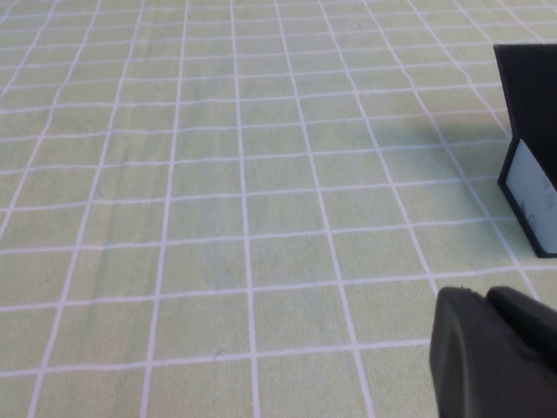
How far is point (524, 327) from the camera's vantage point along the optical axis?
0.09m

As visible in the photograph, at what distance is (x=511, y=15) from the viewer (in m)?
0.53

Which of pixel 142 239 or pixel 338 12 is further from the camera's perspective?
pixel 338 12

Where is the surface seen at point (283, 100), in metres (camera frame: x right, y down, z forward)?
(0.007, -0.095, 0.432)

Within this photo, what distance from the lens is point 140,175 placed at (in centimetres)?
36.6

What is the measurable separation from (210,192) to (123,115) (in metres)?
0.12

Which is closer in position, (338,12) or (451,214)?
(451,214)

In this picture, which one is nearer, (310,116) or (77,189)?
(77,189)

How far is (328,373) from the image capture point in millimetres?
253

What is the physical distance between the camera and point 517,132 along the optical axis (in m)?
0.31

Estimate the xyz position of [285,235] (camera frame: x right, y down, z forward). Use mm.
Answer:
(6, 12, 320)

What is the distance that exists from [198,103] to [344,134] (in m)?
0.12

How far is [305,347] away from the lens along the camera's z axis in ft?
0.86

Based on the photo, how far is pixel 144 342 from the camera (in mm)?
268

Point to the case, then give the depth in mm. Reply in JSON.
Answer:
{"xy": [531, 131], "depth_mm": 307}

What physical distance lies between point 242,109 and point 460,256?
210 millimetres

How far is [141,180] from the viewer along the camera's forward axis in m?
0.36

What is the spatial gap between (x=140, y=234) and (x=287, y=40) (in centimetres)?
27.9
